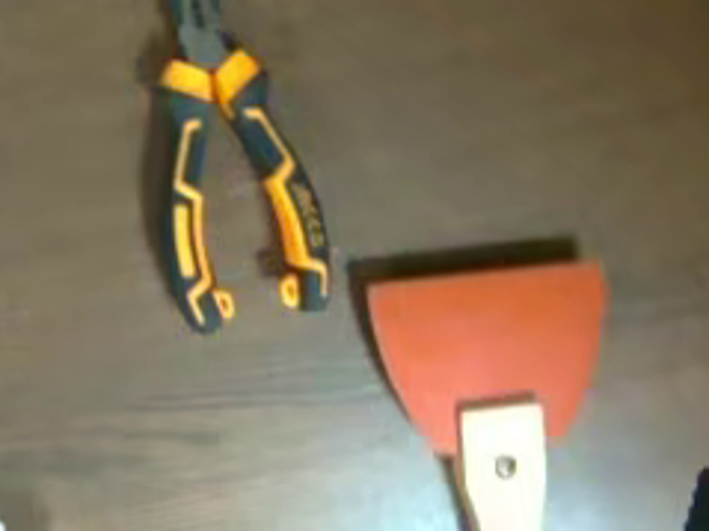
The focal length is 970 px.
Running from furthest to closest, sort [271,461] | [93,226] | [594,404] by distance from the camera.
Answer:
[594,404] → [271,461] → [93,226]

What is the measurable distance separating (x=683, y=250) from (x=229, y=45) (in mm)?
212

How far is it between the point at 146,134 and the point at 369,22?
0.101m

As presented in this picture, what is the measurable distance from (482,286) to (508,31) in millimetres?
105

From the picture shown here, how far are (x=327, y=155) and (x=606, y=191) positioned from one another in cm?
12.0

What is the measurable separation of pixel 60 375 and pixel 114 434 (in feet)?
0.104

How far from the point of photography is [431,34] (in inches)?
15.53

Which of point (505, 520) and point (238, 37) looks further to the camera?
point (505, 520)

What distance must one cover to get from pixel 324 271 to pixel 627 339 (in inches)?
5.51

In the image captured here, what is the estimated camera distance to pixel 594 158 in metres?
0.418

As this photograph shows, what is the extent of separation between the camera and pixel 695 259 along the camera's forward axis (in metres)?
0.434

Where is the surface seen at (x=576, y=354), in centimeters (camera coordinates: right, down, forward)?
(8.8, 3.5, 41.2)

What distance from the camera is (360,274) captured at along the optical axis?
0.398m

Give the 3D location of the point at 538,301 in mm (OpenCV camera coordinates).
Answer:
(72, 13, 405)

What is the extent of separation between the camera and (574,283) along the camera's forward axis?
1.339 ft

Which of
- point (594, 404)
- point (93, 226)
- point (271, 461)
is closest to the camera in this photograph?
point (93, 226)

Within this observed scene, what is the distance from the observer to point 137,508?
0.385m

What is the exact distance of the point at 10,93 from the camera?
35.4cm

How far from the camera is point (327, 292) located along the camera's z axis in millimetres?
376

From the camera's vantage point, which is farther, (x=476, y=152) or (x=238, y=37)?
(x=476, y=152)

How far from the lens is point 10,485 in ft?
1.216

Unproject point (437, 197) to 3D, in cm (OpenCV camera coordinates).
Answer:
(3.3, -2.9, 40.2)

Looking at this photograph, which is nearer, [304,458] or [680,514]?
[304,458]
